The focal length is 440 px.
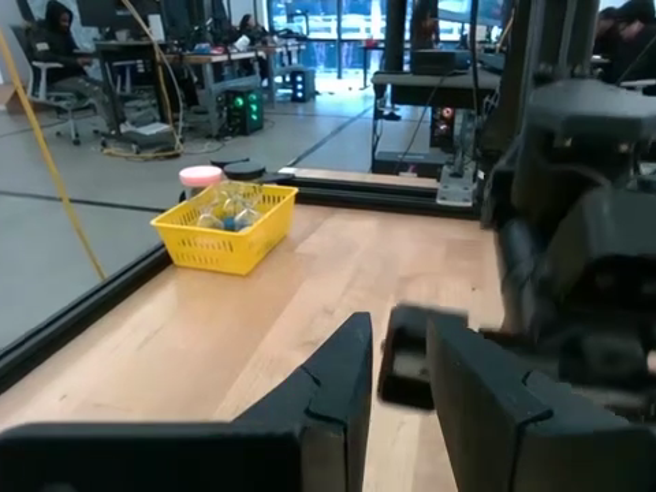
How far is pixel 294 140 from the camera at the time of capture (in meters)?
4.203

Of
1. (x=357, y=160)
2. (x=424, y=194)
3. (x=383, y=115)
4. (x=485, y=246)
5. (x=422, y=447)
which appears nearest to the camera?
(x=422, y=447)

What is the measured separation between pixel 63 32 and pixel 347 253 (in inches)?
179.14

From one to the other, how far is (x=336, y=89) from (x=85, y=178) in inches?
100.21

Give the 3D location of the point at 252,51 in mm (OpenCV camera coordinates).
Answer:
(-704, -1826, 4208)

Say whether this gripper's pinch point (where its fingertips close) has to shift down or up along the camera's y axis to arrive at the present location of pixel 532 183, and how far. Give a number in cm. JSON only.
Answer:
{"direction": "up", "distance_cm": 5.3}

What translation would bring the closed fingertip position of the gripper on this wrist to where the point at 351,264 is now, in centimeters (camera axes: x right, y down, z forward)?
(1.1, 0.1, 39.4)

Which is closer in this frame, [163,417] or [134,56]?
[163,417]

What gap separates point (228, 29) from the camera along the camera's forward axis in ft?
13.960

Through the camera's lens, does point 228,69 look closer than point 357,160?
No

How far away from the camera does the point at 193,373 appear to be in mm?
349

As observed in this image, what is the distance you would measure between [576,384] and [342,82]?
4827 millimetres

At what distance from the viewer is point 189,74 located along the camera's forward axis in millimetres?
4335

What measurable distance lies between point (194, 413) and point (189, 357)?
0.063 meters

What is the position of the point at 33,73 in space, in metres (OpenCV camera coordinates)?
(-2.708, -1.594, 4.242)

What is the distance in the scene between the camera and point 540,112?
0.685 feet

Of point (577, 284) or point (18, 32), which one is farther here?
point (18, 32)

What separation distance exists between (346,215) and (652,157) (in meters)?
0.615

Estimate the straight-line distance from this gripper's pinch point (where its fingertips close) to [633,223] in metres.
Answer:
0.113

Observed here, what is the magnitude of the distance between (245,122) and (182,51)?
2.695 feet

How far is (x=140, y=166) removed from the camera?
3873 mm

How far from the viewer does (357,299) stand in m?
0.438

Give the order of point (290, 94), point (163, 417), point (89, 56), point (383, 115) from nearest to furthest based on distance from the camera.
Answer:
point (163, 417), point (383, 115), point (89, 56), point (290, 94)

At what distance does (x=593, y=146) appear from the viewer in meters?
0.200

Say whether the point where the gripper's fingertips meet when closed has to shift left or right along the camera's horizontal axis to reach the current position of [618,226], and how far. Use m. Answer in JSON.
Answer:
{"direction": "right", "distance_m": 0.091}

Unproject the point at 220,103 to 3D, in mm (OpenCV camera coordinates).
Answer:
(-1039, -1394, 4401)

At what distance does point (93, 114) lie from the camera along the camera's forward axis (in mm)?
4893
